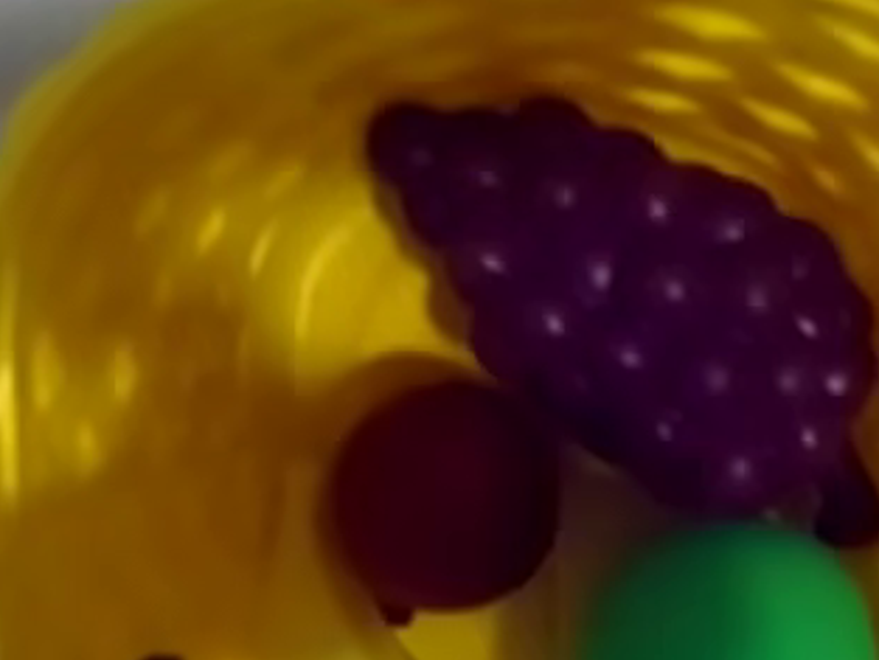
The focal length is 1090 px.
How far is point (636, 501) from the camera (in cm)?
24.3
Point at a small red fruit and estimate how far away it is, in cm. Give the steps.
Position in the image: (442, 498)
Endpoints: (326, 523), (556, 470)
Span in the image = sqrt((556 - 326)^2 + (523 - 470)^2) = 236 px
Physical span ≈ 5.4 cm
Depth = focal length * physical span / span in the image = 1090 * 5.4 / 236 = 24.9 cm
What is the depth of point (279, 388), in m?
0.241
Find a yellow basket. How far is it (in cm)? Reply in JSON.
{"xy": [54, 318], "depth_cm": 17.6}
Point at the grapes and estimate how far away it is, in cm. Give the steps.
Position in the image: (644, 318)
Endpoints: (383, 111), (858, 450)
Span in the image = sqrt((858 - 383)^2 + (450 - 111)^2) = 584 px
Physical span ≈ 12.7 cm
Depth = focal length * physical span / span in the image = 1090 * 12.7 / 584 = 23.7 cm
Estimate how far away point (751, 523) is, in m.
0.226
